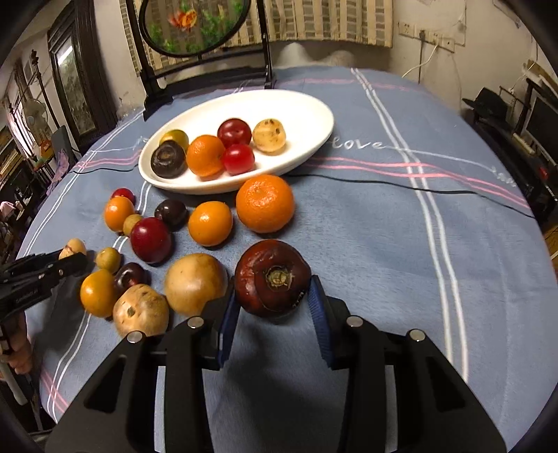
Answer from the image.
(1) pixel (x=446, y=144) or pixel (x=173, y=335) nearer to camera
Solution: pixel (x=173, y=335)
(2) Camera distance of pixel (x=359, y=127), in inches? Number only.
Solution: 10.2
(3) delta depth pixel (x=402, y=144) vs pixel (x=211, y=148), in inches? Number only.
Solution: 1.2
